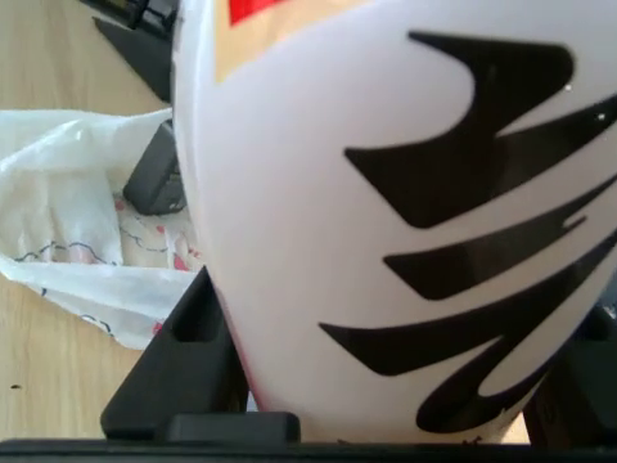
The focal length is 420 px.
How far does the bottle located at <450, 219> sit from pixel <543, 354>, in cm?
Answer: 3.4 cm or so.
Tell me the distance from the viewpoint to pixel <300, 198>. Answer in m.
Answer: Roughly 0.052 m from the viewpoint.
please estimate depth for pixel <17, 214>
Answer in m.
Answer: Somewhere near 0.349 m.
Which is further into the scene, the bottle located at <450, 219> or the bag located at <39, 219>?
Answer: The bag is deeper.
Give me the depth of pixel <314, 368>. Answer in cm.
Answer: 6.8 cm.
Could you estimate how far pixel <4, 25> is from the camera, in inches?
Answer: Estimated at 23.8 in.
